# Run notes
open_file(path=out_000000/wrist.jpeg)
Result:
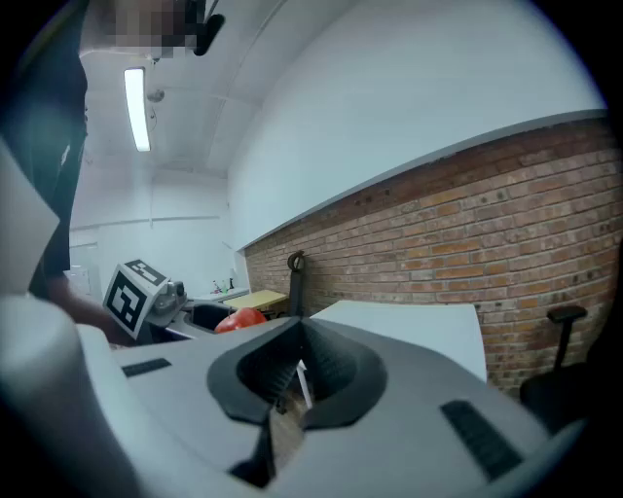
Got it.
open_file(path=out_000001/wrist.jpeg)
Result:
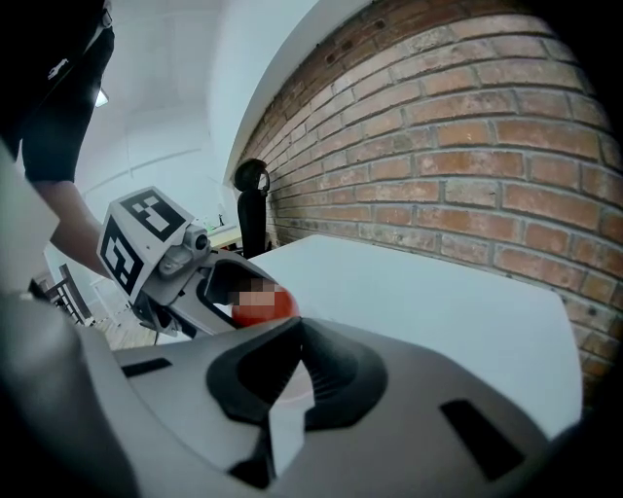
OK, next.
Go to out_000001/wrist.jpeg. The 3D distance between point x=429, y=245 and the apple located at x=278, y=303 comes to 35 centimeters.
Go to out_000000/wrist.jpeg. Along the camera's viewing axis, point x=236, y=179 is 202 centimeters out.
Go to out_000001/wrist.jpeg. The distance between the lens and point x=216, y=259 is 16 centimeters.
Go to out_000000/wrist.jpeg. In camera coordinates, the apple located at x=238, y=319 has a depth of 17 centimeters.
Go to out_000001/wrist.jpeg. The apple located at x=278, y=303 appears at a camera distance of 16 centimeters.
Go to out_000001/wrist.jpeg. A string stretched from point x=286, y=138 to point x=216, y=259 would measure 66 centimeters.
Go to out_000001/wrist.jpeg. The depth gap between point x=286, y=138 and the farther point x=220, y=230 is 114 centimeters.
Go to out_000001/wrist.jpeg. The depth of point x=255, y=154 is 91 centimeters.
